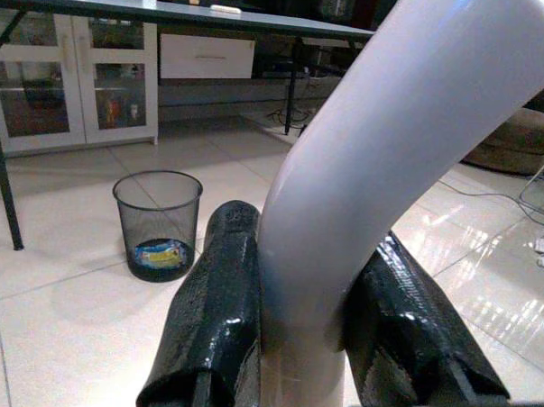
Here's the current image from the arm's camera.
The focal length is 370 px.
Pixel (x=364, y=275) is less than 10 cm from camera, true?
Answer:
yes
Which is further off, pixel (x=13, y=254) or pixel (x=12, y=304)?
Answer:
pixel (x=13, y=254)
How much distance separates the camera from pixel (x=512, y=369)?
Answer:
88.7 cm
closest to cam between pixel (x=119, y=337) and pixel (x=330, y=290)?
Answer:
pixel (x=330, y=290)
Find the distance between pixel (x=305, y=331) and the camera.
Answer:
7.2 cm
